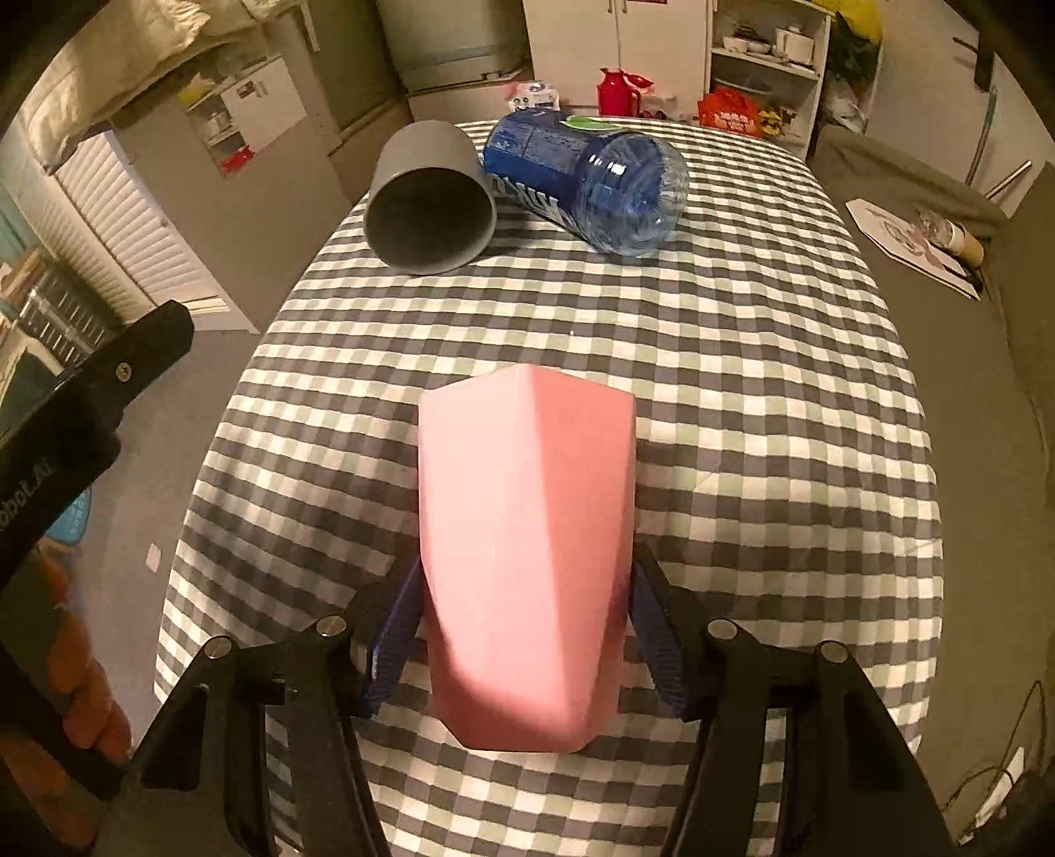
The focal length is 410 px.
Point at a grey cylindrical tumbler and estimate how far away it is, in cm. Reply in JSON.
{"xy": [430, 206], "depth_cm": 23.1}
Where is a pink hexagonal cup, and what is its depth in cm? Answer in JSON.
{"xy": [525, 453], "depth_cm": 8.9}
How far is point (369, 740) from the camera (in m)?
0.115
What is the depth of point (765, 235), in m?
0.201
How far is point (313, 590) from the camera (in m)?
0.145
